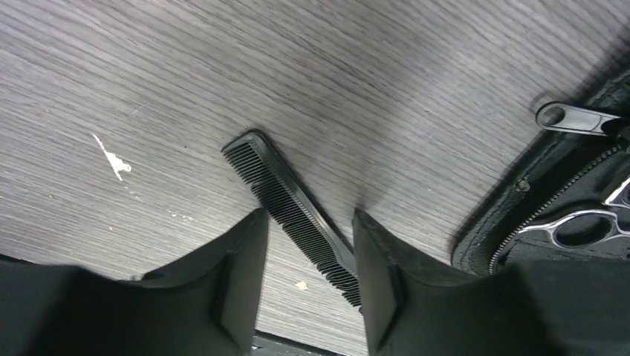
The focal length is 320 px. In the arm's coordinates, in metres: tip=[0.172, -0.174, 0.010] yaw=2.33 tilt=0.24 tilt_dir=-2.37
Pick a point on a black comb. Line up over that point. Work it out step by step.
Black comb: at (258, 163)
Where the gripper would land: (308, 217)
Offset right in the picture ≈ -0.019 m
Offset up in the picture ≈ 0.031 m
Picture right, in the arm's axes = (cos(yaw), sin(yaw)) = (cos(2.33), sin(2.33)) = (-0.688, 0.725)
Picture up, in the arm's axes = (-sin(yaw), cos(yaw)) = (-0.725, -0.688)
Move = offset right × picture right + offset up × picture up = -0.019 × (-0.688, 0.725) + 0.031 × (-0.725, -0.688) = (-0.009, -0.035) m
Goal = tip + move = (0.172, -0.174) + (-0.009, -0.035) = (0.163, -0.209) m
Distance to move = √((-0.009)² + (-0.035)²) = 0.036 m
Lined up already (within 0.02 m)? 0.036 ≥ 0.02, so no
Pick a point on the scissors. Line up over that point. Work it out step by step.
Scissors: at (617, 200)
Where the gripper would land: (308, 217)
Offset right in the picture ≈ 0.122 m
Offset up in the picture ≈ 0.023 m
Picture right, in the arm's axes = (cos(yaw), sin(yaw)) = (cos(2.33), sin(2.33)) = (-0.688, 0.725)
Picture up, in the arm's axes = (-sin(yaw), cos(yaw)) = (-0.725, -0.688)
Move = offset right × picture right + offset up × picture up = 0.122 × (-0.688, 0.725) + 0.023 × (-0.725, -0.688) = (-0.101, 0.073) m
Goal = tip + move = (0.172, -0.174) + (-0.101, 0.073) = (0.071, -0.101) m
Distance to move = √((-0.101)² + 0.073²) = 0.125 m
Lined up already (within 0.02 m)? 0.125 ≥ 0.02, so no
